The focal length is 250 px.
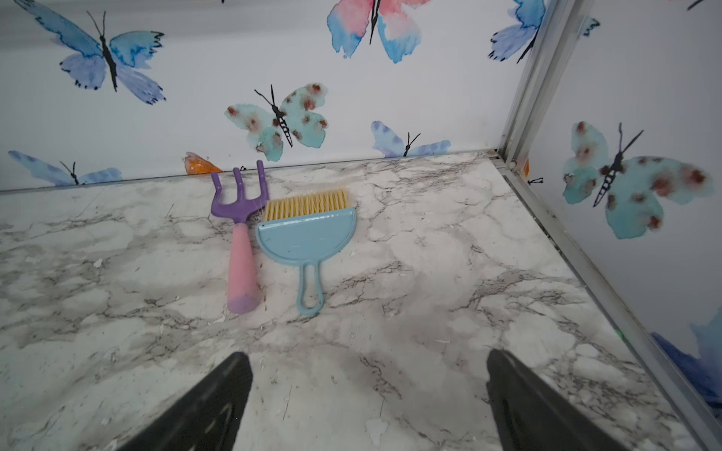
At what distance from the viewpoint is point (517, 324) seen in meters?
0.227

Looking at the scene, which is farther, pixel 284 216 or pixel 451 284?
pixel 284 216

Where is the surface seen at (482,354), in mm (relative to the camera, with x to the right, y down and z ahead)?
(100, 102, 212)

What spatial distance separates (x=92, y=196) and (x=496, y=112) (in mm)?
628

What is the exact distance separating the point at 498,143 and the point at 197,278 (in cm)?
47.8

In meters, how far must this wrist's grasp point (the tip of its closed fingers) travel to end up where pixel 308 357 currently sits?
0.140

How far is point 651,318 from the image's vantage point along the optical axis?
258 millimetres

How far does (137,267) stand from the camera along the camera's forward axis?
0.934ft

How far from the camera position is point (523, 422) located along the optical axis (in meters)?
0.081

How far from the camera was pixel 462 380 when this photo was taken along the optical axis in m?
0.200

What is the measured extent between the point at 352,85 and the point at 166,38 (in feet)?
0.784

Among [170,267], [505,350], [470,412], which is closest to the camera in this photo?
[470,412]

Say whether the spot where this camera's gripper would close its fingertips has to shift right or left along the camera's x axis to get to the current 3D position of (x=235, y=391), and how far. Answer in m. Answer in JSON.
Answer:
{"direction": "left", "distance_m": 0.045}

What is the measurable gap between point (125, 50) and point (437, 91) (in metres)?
0.418

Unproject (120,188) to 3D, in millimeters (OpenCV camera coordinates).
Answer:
(-372, -52, 387)

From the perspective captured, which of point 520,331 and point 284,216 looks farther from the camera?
point 284,216

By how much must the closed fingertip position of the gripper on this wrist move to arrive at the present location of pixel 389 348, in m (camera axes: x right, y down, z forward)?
(0.023, 0.049, 0.122)

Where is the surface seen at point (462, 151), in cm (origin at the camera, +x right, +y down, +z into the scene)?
(17.4, -11.8, 44.1)

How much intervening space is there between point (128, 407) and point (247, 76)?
358mm

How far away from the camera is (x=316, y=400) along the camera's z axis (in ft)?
0.637

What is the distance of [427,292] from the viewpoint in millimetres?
251

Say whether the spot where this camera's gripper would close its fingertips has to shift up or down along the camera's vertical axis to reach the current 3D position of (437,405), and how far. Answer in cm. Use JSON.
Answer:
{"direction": "down", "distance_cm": 7.6}

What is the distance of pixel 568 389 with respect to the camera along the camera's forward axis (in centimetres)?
19.3

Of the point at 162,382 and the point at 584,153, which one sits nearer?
the point at 162,382

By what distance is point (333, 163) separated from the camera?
1.360ft

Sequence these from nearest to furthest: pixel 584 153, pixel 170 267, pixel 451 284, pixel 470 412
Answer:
pixel 470 412, pixel 451 284, pixel 170 267, pixel 584 153
